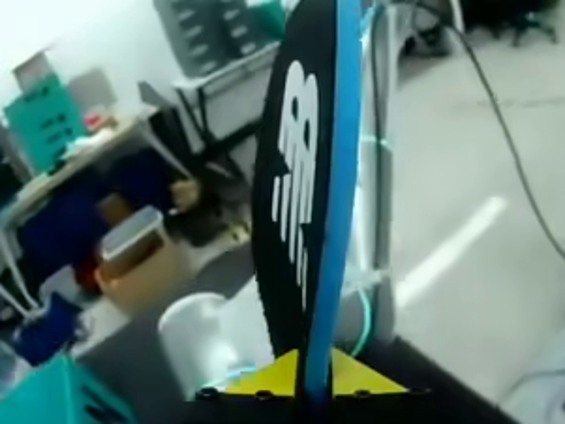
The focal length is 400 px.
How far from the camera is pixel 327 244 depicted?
94 millimetres

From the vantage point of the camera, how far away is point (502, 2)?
10.090ft

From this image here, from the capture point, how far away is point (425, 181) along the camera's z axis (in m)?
1.994

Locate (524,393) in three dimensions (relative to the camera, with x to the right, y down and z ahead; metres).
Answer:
(0.675, 0.526, 0.890)

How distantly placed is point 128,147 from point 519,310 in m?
2.371

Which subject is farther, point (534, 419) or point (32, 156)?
point (32, 156)

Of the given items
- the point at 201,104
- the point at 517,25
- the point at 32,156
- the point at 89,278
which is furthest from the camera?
the point at 517,25

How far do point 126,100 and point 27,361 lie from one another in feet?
6.189

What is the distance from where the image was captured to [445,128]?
7.608 feet

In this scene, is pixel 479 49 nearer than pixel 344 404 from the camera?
No

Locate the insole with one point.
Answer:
[299, 192]

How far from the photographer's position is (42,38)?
7.064 ft

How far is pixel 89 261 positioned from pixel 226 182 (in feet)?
3.630

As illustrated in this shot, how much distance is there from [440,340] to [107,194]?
2111 millimetres

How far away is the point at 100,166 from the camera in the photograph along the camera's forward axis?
2.426 metres

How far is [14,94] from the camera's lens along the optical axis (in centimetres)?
219.0

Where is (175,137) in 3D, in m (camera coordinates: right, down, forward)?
(-0.621, -0.422, 2.204)

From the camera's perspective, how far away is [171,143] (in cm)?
228.8
